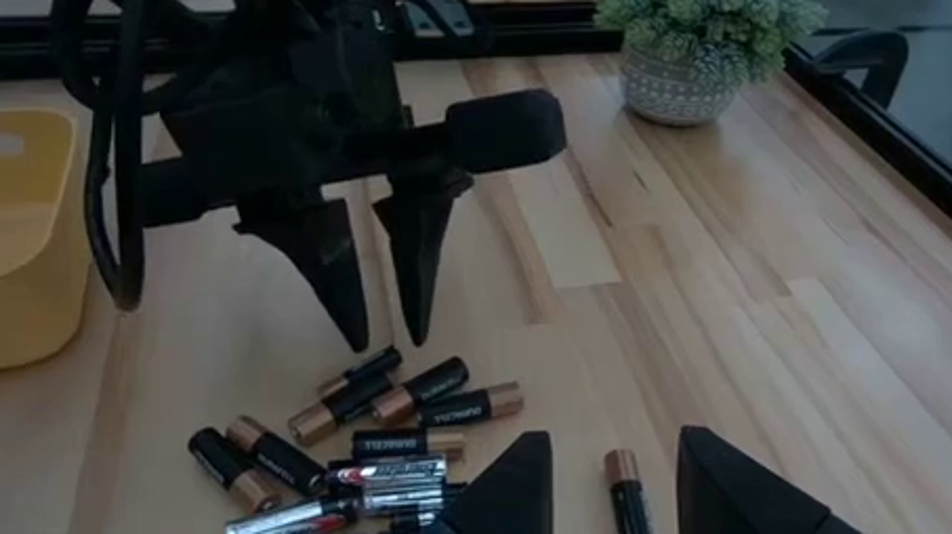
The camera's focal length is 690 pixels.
Input: Reading the image from its right edge, does the black-and-copper battery located at [494, 402] come later than the copper-topped battery located at [312, 425]?
Output: no
Input: Would shoving the copper-topped battery located at [312, 425] rightward bring it closer to the middle of the picture?
Output: yes
Input: Would you agree or disagree that, from the camera's view, the Duracell battery located at [223, 459] is not on the gripper's left?
Output: disagree
Input: Scanning the gripper left-to-right across the camera view, does it line up with the Duracell battery located at [223, 459] before or after crossing where it is now?
Output: before
